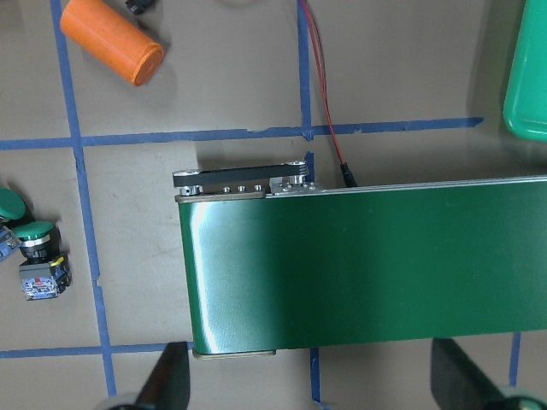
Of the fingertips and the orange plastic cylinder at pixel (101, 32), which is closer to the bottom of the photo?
the fingertips

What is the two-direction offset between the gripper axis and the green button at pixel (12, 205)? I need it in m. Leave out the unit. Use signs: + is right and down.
(-0.281, -0.031)

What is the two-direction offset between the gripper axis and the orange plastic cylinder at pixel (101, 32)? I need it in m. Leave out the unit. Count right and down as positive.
(-0.168, -0.189)

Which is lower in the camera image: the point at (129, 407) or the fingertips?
the point at (129, 407)

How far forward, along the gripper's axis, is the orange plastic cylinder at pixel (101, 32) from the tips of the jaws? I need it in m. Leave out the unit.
0.210

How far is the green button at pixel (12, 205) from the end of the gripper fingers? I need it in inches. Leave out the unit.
14.6

